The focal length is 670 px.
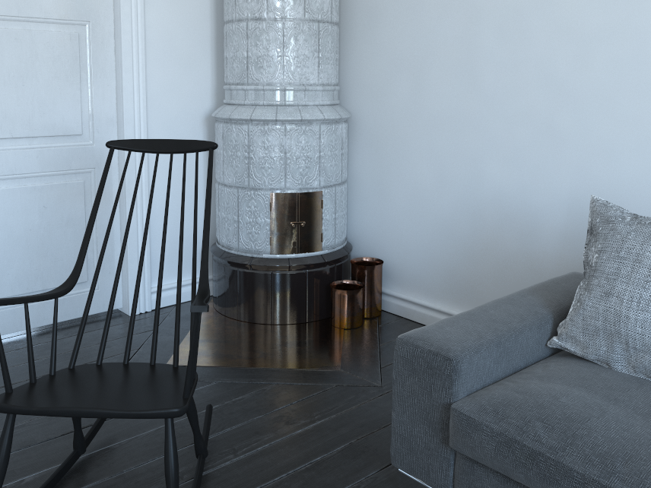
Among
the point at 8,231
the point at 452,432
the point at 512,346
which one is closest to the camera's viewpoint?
the point at 452,432

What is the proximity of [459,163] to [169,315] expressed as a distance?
1674 millimetres

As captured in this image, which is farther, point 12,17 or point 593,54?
point 12,17

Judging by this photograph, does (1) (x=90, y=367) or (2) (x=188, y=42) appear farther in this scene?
(2) (x=188, y=42)

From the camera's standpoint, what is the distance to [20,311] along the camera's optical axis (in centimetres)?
323

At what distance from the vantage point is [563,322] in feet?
6.95

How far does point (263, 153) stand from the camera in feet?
10.6

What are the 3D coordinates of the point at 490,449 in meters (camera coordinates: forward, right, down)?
(1.74, 0.41, 0.51)

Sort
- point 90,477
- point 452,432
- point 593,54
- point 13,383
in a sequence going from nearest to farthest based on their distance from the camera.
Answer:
1. point 452,432
2. point 90,477
3. point 593,54
4. point 13,383

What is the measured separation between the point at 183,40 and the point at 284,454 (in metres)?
2.19

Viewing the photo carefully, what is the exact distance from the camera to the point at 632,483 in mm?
1527

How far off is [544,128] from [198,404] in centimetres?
177

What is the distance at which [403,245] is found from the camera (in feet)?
11.4

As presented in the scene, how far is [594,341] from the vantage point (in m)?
2.00

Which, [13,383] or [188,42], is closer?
[13,383]

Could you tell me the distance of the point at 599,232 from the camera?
2082 mm

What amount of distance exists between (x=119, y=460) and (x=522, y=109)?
6.71 feet

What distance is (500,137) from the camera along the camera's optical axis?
2.93 meters

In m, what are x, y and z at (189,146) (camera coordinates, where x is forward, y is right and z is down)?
(2.31, -0.47, -0.34)

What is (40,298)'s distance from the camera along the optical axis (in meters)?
1.96

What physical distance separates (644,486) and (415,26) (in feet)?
7.56

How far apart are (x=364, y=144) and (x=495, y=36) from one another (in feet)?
3.18

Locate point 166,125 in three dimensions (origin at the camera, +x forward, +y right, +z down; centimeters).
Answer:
(348, -84, -62)
